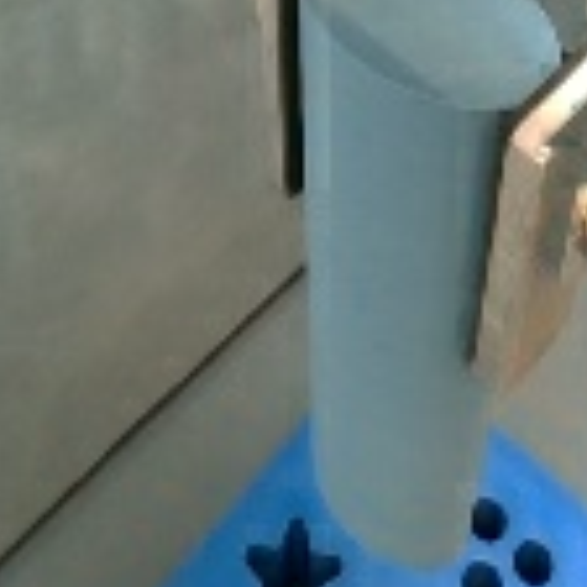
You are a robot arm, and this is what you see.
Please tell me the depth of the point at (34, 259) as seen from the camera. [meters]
Around 0.444 meters.
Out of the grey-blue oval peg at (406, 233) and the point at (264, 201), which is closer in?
Should be the grey-blue oval peg at (406, 233).
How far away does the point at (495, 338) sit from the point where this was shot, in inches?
It's roughly 5.4 inches from the lens.
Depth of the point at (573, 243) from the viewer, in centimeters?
It's about 12.7 centimeters away.
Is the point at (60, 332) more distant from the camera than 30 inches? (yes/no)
no
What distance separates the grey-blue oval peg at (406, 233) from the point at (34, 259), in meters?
Approximately 0.343 meters.
